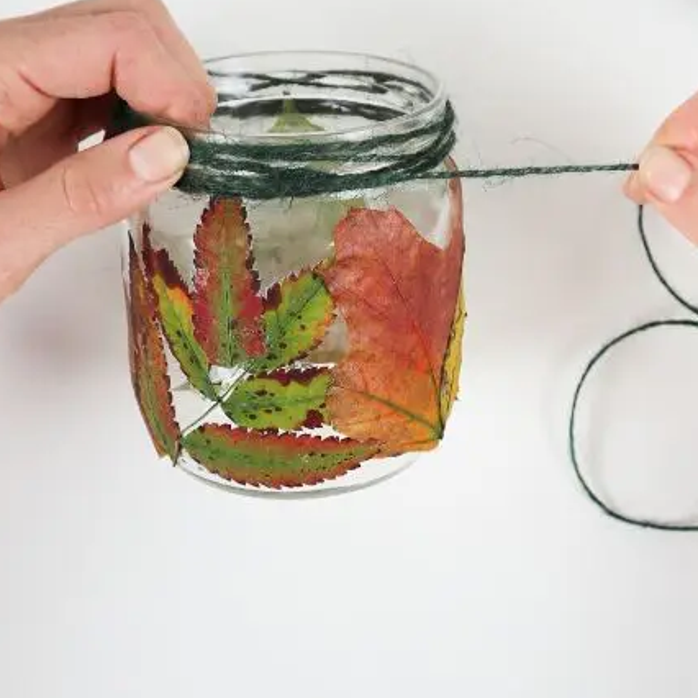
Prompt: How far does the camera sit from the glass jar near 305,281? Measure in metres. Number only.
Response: 0.466

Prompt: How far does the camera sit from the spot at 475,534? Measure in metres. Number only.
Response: 0.561

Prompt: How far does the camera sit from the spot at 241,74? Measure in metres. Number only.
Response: 0.542

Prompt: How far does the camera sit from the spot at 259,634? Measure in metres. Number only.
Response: 0.557

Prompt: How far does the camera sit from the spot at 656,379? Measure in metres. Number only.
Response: 0.566

